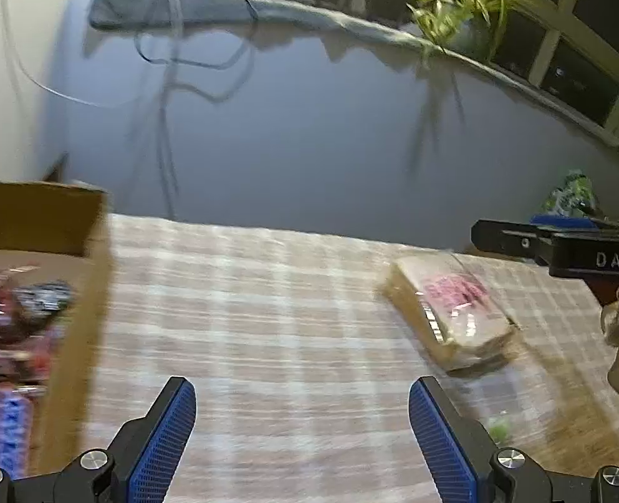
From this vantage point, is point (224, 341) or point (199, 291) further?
point (199, 291)

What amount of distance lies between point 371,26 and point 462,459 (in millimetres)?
690

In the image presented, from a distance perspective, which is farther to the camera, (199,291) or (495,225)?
(199,291)

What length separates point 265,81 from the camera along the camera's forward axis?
638 mm

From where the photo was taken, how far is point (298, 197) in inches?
31.26

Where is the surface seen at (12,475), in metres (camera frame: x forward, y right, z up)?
(0.114, -0.137, -0.099)

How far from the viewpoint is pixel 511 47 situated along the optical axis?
4.431 ft

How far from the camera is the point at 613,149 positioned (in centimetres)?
81.4

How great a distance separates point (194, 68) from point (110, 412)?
23.30 inches

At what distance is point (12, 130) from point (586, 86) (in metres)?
2.211

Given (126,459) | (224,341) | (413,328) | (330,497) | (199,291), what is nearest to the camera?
(126,459)

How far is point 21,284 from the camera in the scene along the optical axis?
0.195 m

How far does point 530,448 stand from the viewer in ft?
0.762

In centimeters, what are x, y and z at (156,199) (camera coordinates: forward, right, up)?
(74.4, -31.3, 11.0)

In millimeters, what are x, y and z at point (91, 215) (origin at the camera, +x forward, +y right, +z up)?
(252, -161, 29)

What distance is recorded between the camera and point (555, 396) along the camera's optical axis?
0.280 meters

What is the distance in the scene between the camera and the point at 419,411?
10.3 centimetres

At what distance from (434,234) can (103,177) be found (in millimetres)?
757

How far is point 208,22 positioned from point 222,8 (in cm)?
3.4

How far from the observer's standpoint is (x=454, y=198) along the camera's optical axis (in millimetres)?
854

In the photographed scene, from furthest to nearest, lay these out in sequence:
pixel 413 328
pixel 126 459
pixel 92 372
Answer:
pixel 413 328, pixel 92 372, pixel 126 459

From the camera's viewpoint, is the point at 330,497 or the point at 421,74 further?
the point at 421,74

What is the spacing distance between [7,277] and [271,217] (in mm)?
640
